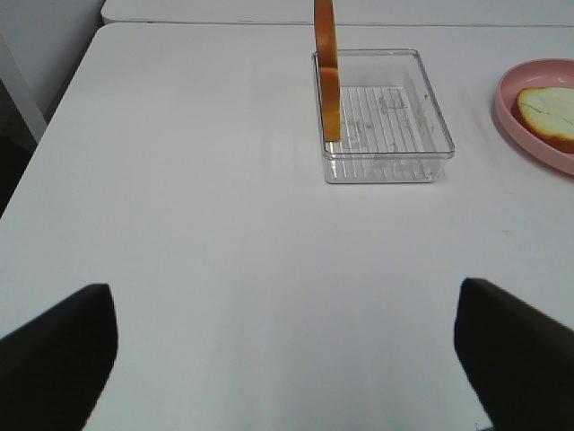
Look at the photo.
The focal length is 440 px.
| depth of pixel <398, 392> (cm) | 33.8 |
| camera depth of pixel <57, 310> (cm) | 9.9 |
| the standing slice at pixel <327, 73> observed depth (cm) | 44.8 |
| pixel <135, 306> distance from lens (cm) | 38.4 |
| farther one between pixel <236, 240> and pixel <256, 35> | pixel <256, 35> |
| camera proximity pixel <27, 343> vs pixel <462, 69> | pixel <27, 343> |
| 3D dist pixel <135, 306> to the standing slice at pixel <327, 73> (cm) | 28.6 |
